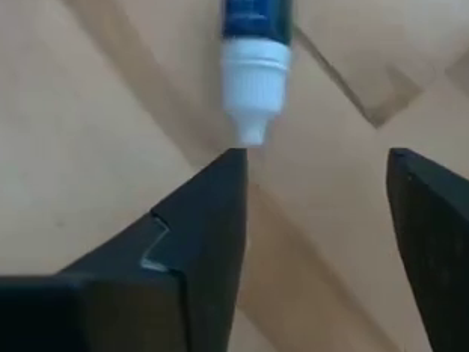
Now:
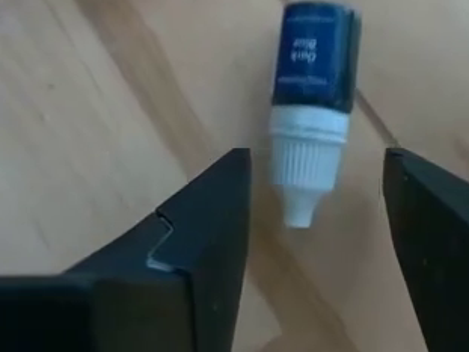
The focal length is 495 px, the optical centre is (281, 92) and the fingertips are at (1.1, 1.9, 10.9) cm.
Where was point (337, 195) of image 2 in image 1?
[285, 115]
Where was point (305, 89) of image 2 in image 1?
[248, 24]
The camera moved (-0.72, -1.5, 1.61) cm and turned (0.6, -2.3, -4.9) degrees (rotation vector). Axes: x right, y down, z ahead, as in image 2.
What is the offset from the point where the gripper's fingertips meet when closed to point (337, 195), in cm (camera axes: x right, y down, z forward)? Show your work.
Same point in image 1: (285, 115)
Lens distortion: small
Corrected for the turn = (285, 115) rotated by (-0.6, 2.3, 4.9) degrees = (303, 121)
Disparity in y = 121 - 195 = -74 px
Pixels from centre = 121 - 92 = 29 px
Depth = (focal length × move down - pixels from centre × move ahead) / disparity = (495 × (-1.5) - 29 × 1.61) / (-74) = (-742.5 - 46.69) / (-74) = -789.19 / (-74) = 10.7 cm
Right of the camera = (x - centre x) × depth / focal length = (337 - 281) × 10.7 / 495 = 1.2 cm
Down from the camera = (y - centre y) × depth / focal length = (195 - 92) × 10.7 / 495 = 2.2 cm
From the fingertips = (right, down, depth) - fingertips = (1.2, 2.2, 10.7) - (1.1, 1.9, 10.9) = (0.1, 0.3, -0.2) cm
Would the fingertips close on that exact spot? yes
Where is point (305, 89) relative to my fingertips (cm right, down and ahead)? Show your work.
Same point in image 1: (248, 24)
Lens distortion: small
Corrected for the turn = (248, 24) rotated by (-0.6, 2.3, 4.9) degrees = (274, 28)
Disparity in y = 28 - 89 = -61 px
Pixels from centre = 28 - 92 = -64 px
Depth = (focal length × move down - pixels from centre × move ahead) / disparity = (495 × (-1.5) - (-64) × 1.61) / (-61) = (-742.5 - (-103.04)) / (-61) = -639.46 / (-61) = 10.5 cm
Right of the camera = (x - centre x) × depth / focal length = (305 - 281) × 10.5 / 495 = 0.5 cm
Down from the camera = (y - centre y) × depth / focal length = (89 - 92) × 10.5 / 495 = -0.1 cm
From the fingertips = (right, down, depth) - fingertips = (0.5, -0.1, 10.5) - (1.1, 1.9, 10.9) = (-0.6, -2.0, -0.4) cm
Would the fingertips close on that exact spot? no
